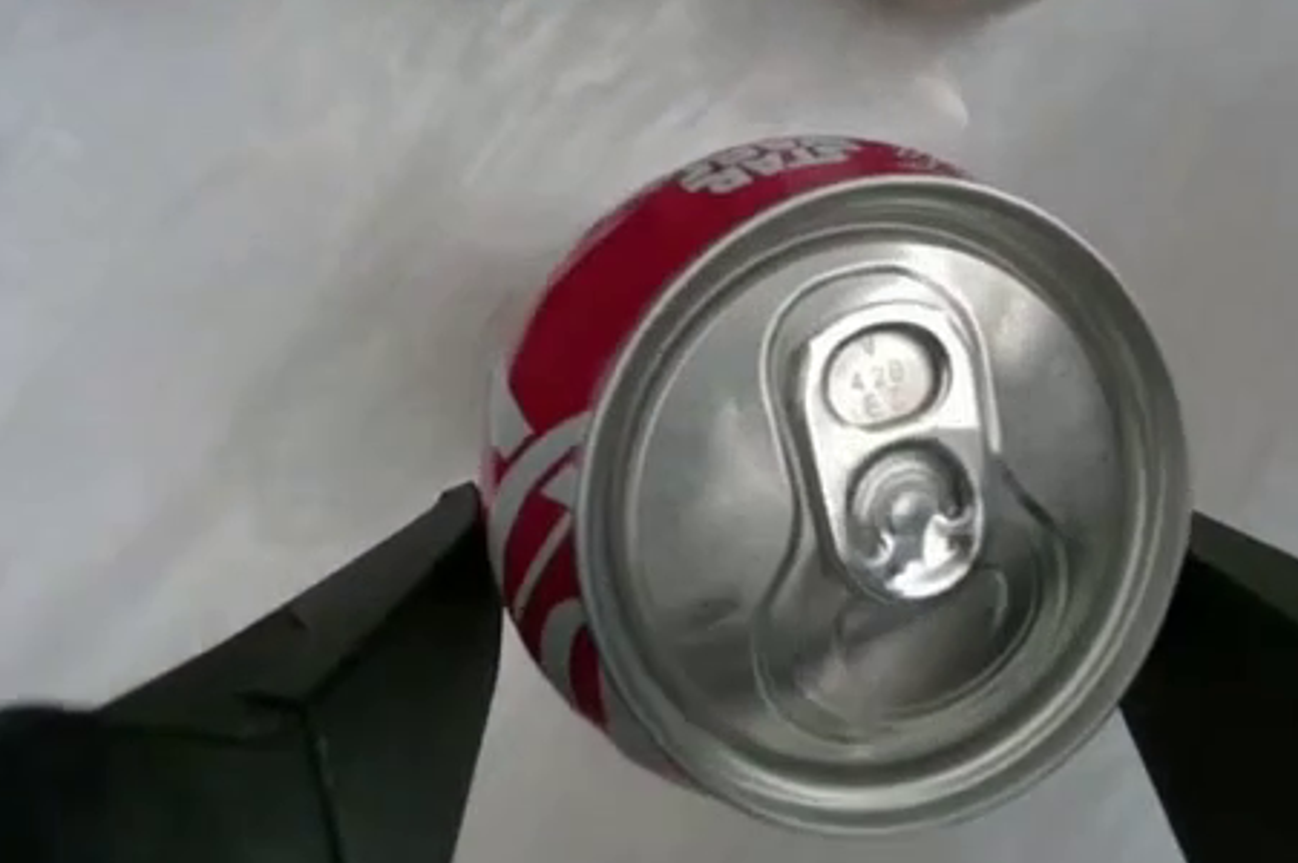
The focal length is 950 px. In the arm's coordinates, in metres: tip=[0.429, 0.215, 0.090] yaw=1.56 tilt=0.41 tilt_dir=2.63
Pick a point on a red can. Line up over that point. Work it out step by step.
Red can: pixel (838, 493)
Spot straight below the gripper: (801, 552)
Gap right in the picture ≈ -0.007 m (measured in the arm's xy plane; from this camera angle, the point appears right of the landing spot)
Gap up in the picture ≈ 0.010 m
Picture right, in the arm's axes = (cos(yaw), sin(yaw)) = (cos(1.56), sin(1.56)) = (0.011, 1.000)
Picture up, in the arm's axes = (-sin(yaw), cos(yaw)) = (-1.000, 0.011)
Move = gap right * picture right + gap up * picture up = -0.007 * (0.011, 1.000) + 0.010 * (-1.000, 0.011) = (-0.010, -0.007) m
Goal = tip + move = (0.429, 0.215) + (-0.010, -0.007) = (0.419, 0.208) m
Length of the move = sqrt((-0.010)^2 + (-0.007)^2) = 0.012 m
Lined up to begin with (within 0.02 m)? 0.012 < 0.02, so yes
